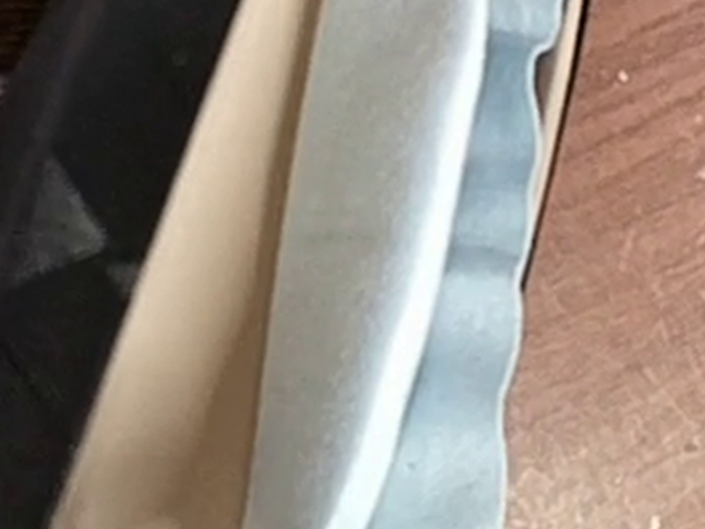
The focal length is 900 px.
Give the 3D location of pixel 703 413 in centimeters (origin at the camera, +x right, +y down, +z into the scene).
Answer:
(7.6, 3.3, 18.4)

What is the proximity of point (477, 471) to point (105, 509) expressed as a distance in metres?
0.053

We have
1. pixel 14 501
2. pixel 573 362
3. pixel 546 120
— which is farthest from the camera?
pixel 573 362

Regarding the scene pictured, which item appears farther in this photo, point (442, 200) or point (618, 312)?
point (618, 312)

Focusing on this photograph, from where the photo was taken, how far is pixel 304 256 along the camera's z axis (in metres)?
0.125

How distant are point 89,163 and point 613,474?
0.142 m

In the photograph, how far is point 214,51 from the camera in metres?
0.063

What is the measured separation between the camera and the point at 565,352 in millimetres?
170

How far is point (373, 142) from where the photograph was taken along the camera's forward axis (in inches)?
4.92

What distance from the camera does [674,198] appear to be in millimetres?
184

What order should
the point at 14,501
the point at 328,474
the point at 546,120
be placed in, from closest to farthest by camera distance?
the point at 14,501 < the point at 328,474 < the point at 546,120

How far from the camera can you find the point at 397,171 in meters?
0.124

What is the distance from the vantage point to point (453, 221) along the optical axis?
0.133m

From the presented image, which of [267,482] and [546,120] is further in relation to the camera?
[546,120]

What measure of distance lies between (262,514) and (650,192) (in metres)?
0.108

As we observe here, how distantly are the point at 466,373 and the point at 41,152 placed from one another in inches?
3.31

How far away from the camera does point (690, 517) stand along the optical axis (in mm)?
181

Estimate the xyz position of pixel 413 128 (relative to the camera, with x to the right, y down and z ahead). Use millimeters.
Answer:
(9, -19, 124)

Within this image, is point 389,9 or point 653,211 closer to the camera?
point 389,9

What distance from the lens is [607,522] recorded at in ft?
0.564

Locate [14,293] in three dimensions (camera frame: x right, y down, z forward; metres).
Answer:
(-0.024, 0.002, 0.060)

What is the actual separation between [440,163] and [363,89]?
1.5cm

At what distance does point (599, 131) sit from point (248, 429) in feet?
0.320
